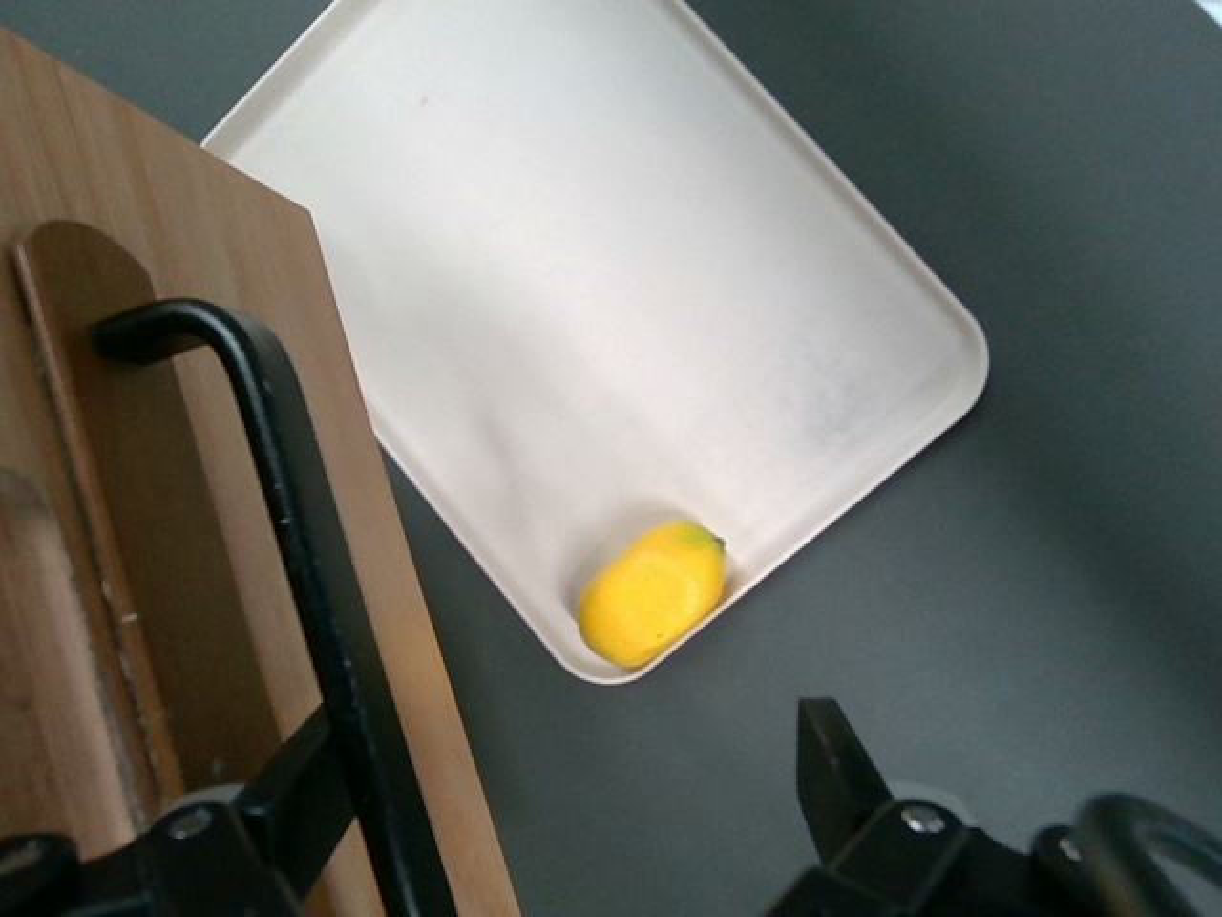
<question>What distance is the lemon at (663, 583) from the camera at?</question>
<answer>The distance from the camera to the lemon at (663, 583) is 345mm.</answer>
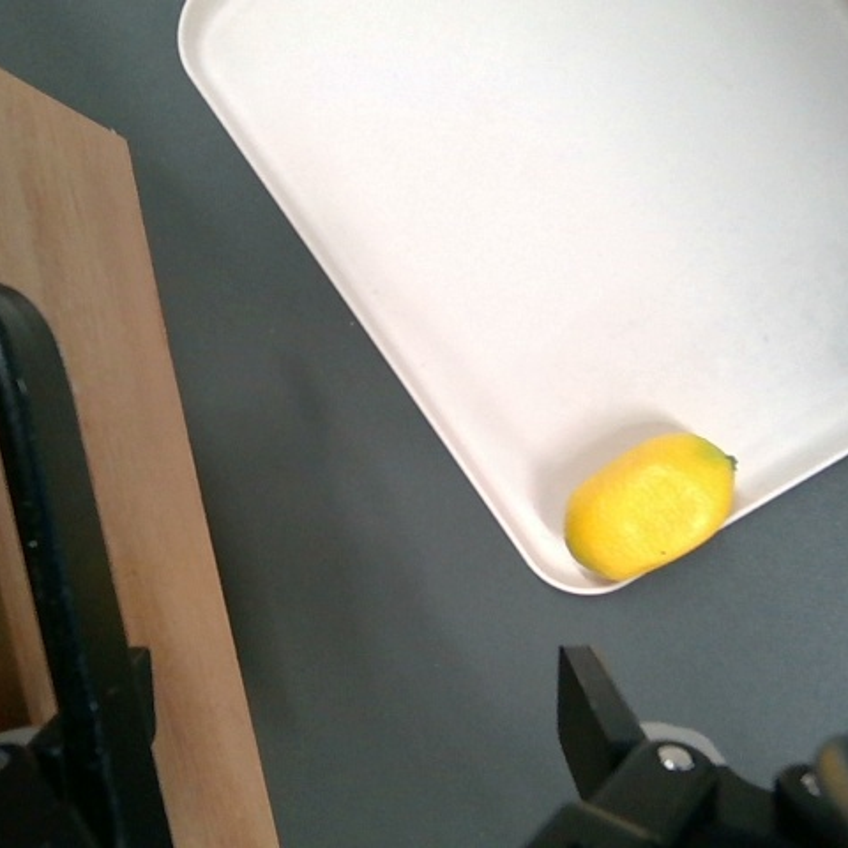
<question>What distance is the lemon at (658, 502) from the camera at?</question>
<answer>The distance from the camera to the lemon at (658, 502) is 302mm.</answer>
